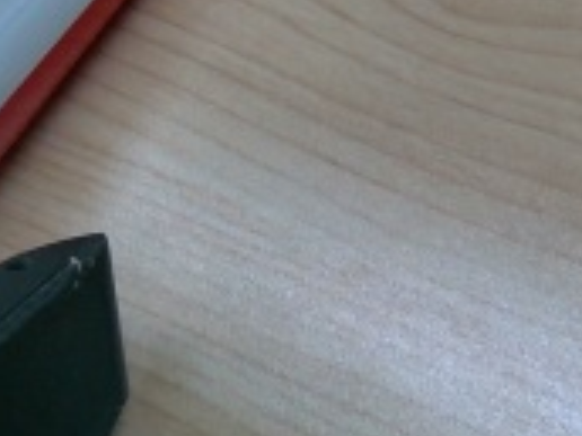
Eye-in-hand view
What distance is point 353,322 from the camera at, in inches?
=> 4.0 inches
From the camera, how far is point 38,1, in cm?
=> 11.0 centimeters
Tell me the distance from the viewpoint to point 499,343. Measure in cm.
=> 9.7 centimeters
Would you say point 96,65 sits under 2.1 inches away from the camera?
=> No
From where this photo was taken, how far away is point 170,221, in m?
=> 0.114 meters
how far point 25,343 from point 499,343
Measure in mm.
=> 59 millimeters
